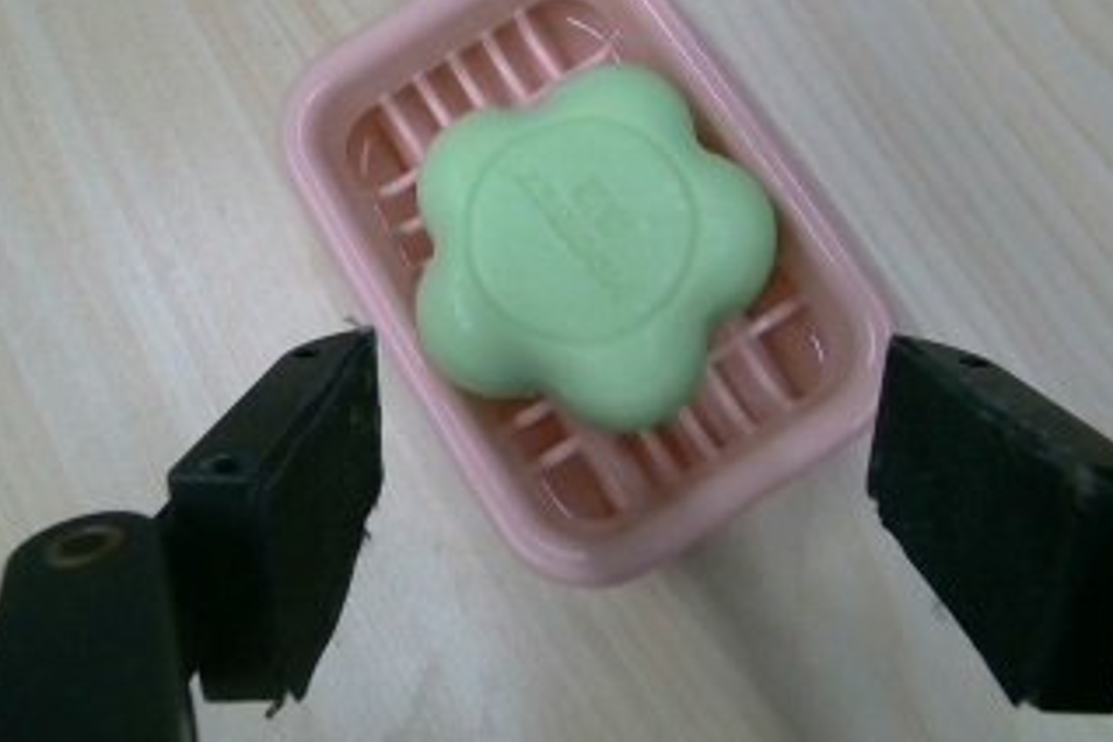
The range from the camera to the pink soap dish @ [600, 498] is 15cm.
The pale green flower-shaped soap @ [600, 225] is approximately 6cm in width.
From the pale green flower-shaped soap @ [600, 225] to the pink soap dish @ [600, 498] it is 6cm.
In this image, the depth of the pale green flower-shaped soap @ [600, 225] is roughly 13cm.
